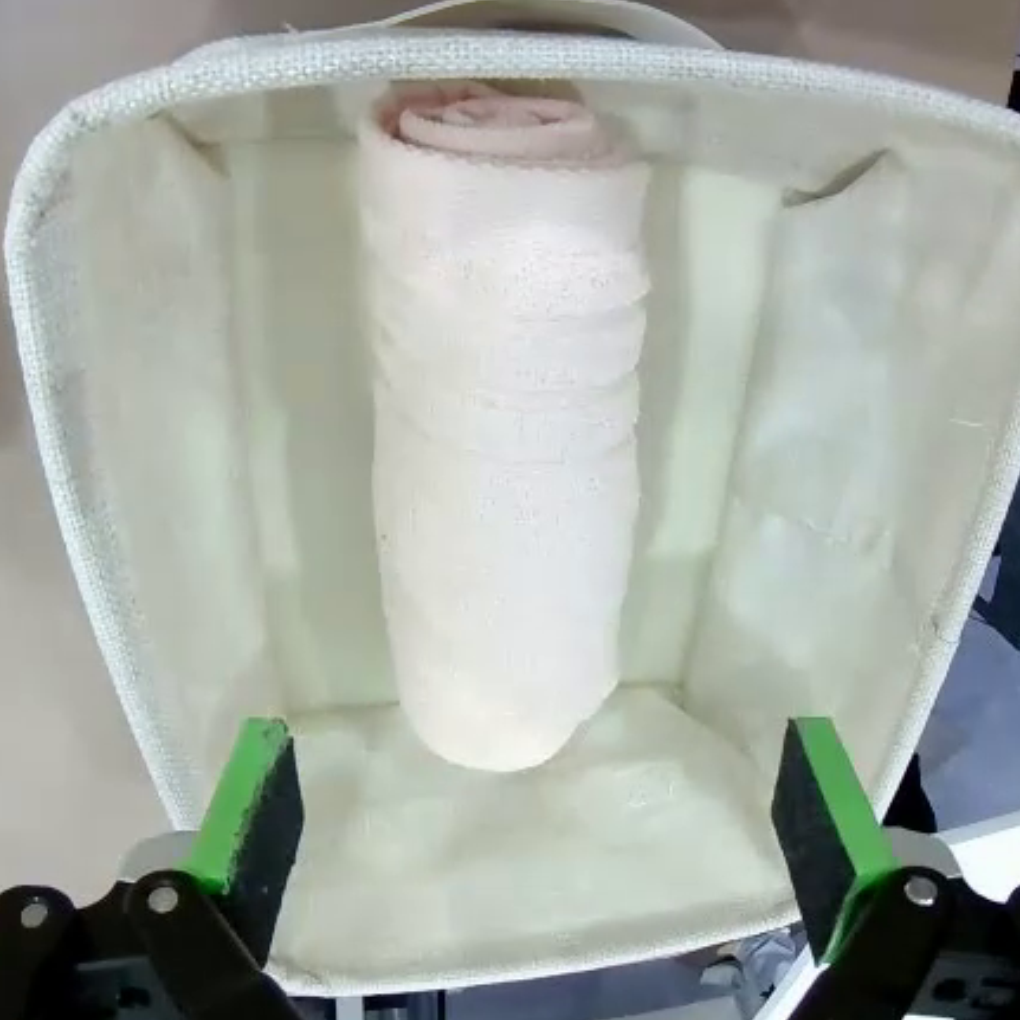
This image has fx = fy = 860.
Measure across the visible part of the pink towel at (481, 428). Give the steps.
Physical span ≈ 6.7 cm
Edges: (377, 428), (633, 428)
Apparent span = 633 − 377 = 256 px
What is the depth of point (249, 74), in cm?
11.8
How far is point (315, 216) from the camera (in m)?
0.238
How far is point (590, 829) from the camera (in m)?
0.324
